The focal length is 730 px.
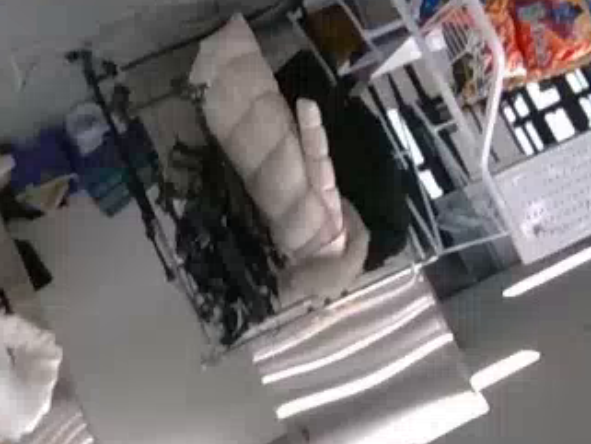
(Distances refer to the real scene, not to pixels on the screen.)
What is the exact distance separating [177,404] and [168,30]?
2008 mm

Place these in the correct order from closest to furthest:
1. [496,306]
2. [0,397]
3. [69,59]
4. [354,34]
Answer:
[0,397], [69,59], [354,34], [496,306]

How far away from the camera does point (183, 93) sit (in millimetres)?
3239

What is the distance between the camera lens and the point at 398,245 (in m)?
3.388

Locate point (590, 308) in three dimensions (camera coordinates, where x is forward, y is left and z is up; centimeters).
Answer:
(610.8, -227.3, -66.4)

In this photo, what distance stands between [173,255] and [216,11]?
120.8 centimetres

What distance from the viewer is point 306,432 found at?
382.2 cm

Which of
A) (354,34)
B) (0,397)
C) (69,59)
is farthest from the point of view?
(354,34)

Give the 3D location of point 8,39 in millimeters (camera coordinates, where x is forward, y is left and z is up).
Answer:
(2766, 1160, 740)

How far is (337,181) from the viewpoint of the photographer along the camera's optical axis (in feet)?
11.182

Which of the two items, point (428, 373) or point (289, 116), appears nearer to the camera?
point (289, 116)

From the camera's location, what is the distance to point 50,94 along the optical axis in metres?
3.507

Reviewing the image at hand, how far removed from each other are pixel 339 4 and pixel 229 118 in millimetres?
1112

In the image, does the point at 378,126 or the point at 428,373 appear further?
the point at 428,373

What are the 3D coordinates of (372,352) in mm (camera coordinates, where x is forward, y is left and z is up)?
(3888, -385, -669)

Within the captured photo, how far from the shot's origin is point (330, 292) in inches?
135.88

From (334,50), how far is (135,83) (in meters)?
1.071

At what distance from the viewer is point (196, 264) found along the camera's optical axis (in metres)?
3.213

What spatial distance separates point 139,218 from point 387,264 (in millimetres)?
1608

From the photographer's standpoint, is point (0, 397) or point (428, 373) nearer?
point (0, 397)

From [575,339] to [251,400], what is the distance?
271.1 cm

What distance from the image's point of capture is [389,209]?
331.2 centimetres

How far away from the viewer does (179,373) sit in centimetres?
401.9
